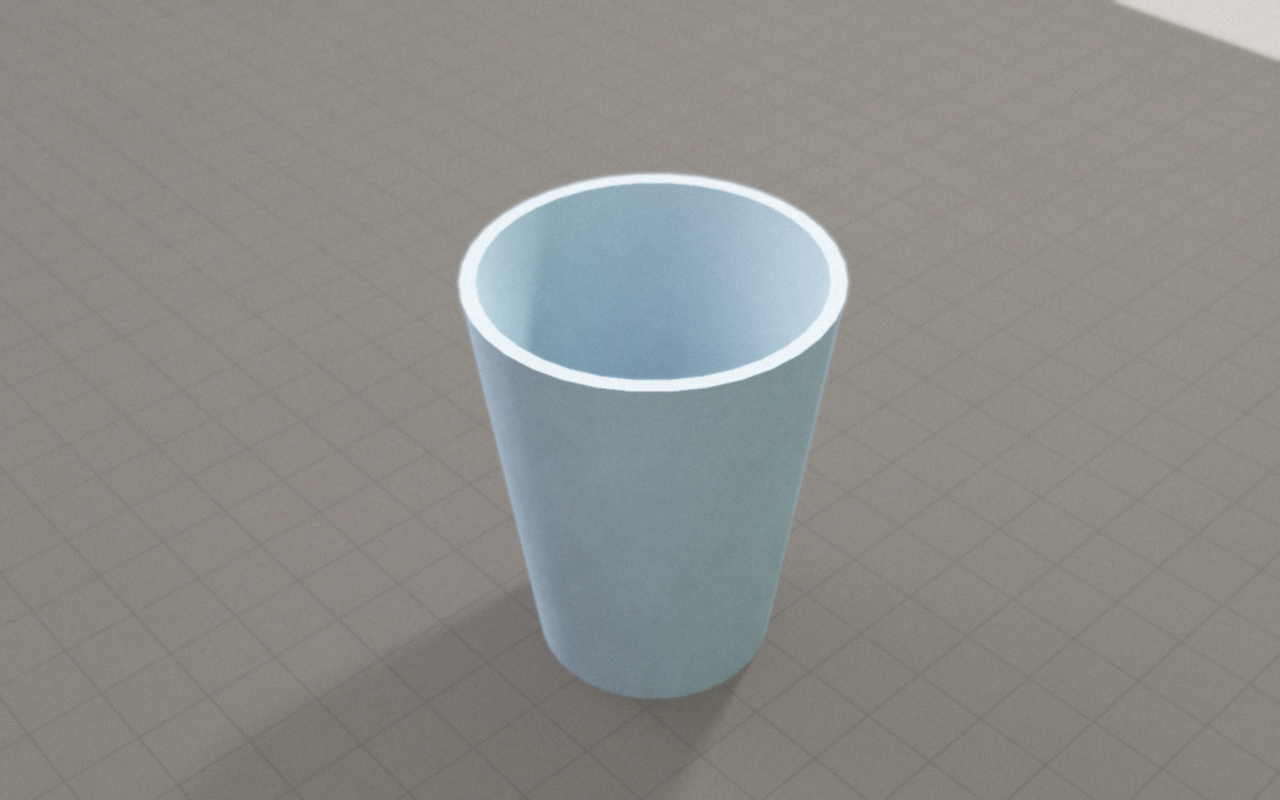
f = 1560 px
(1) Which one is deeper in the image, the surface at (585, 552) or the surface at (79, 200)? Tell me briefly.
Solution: The surface at (79, 200) sits farther back.
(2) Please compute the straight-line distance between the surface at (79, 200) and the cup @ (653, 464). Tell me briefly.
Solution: Just about 29.2 cm.
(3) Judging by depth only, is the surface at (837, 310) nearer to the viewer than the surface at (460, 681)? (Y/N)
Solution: Y
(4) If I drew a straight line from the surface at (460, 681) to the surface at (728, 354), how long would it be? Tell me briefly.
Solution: Around 9.2 cm.
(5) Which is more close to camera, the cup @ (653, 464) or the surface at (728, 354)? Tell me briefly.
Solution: The cup @ (653, 464) is nearer the lens.
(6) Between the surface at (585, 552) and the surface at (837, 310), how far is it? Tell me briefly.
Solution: Around 6.8 cm.
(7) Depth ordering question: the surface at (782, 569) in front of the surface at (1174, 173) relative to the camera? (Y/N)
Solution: Y
